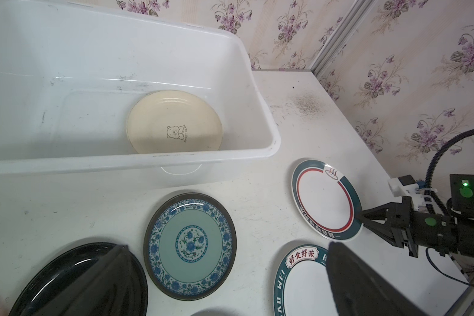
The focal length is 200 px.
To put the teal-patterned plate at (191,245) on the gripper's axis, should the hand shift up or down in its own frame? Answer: Down.
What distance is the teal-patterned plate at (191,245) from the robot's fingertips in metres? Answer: Roughly 0.280 m.
